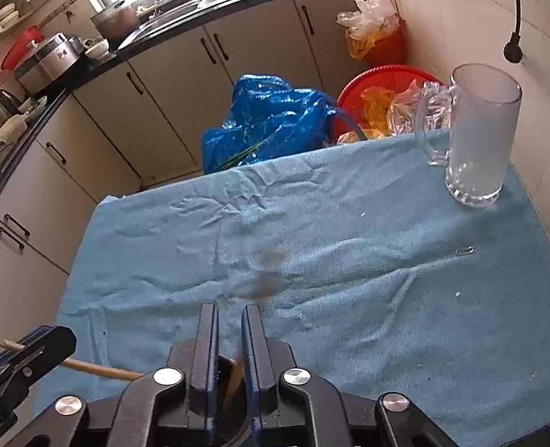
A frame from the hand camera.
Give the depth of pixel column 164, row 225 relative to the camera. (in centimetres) ~46.5 cm.
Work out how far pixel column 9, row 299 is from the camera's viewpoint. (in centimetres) ~76.9 cm.
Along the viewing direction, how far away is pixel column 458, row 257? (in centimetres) ~31.0 cm.
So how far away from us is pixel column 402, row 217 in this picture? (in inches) ~14.2 in.
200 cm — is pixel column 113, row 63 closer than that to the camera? Yes.
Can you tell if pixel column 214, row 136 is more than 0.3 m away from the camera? Yes.
